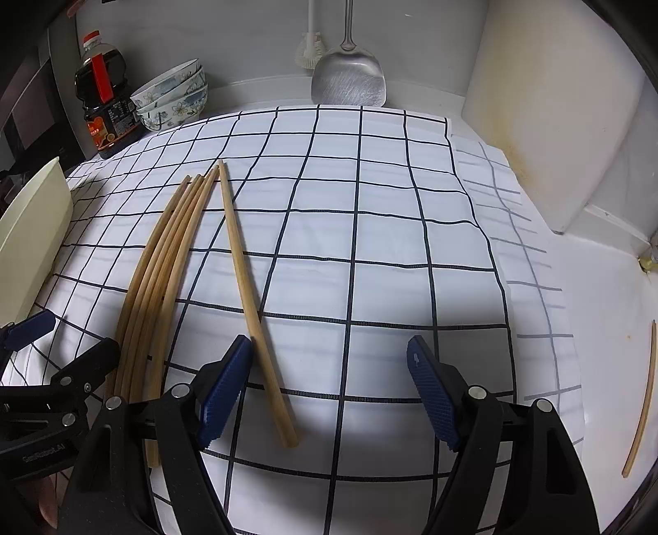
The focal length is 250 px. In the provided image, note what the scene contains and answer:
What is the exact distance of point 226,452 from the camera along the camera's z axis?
0.091 metres

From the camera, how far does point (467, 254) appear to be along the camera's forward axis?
147 millimetres

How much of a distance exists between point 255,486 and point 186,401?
0.058m

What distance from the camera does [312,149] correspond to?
21.8cm

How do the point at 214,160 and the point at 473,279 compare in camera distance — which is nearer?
the point at 473,279

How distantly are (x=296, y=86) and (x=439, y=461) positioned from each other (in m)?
0.456

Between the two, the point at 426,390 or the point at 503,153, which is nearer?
the point at 426,390

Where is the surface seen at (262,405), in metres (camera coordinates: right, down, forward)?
(-0.032, 0.058, 0.105)

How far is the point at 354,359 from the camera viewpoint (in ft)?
0.388

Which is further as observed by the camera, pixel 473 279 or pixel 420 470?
pixel 473 279

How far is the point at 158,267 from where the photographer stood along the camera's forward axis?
0.142 m

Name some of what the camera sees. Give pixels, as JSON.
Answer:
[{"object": "cream wall", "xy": [547, 136]}]

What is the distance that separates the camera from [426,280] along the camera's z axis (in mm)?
140

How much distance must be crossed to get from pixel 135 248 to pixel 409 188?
22.6 cm

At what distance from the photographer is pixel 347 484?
0.085 meters

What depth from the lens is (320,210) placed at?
0.170 m

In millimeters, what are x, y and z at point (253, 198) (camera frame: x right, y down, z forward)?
(-60, -64, 181)

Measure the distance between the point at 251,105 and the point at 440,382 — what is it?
1.410 feet
